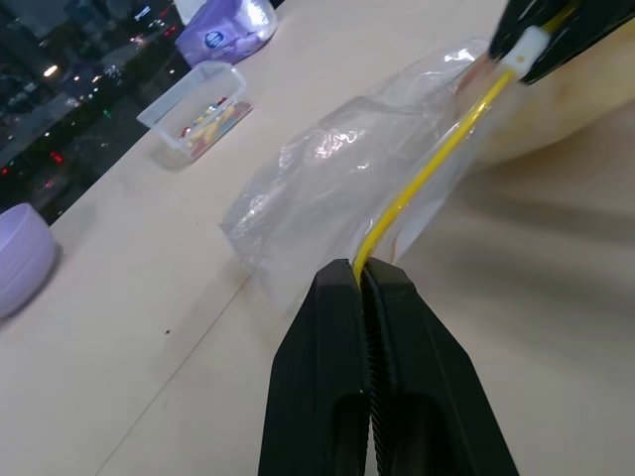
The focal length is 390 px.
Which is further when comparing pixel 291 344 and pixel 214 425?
pixel 214 425

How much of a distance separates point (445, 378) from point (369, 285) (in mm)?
25

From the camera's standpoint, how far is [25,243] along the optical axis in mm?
344

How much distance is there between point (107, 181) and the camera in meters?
0.49

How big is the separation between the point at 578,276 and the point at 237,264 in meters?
0.17

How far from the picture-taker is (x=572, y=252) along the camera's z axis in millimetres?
145

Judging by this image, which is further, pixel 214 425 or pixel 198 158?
pixel 198 158

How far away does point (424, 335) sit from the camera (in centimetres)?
6.7

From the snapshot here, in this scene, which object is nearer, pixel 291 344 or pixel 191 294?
pixel 291 344

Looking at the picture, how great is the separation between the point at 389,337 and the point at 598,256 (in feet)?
0.38

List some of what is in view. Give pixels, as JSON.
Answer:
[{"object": "clear plastic bag", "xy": [327, 188]}]

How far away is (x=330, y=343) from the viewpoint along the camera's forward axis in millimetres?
65

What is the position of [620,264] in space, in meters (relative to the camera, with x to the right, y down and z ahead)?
(0.107, 0.009, 0.135)

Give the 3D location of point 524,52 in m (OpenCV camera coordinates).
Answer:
(0.051, -0.045, 0.093)

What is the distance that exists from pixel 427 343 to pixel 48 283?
410mm

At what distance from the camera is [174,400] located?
0.20 metres

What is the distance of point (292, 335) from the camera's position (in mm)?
73

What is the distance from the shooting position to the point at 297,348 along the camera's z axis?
69 mm
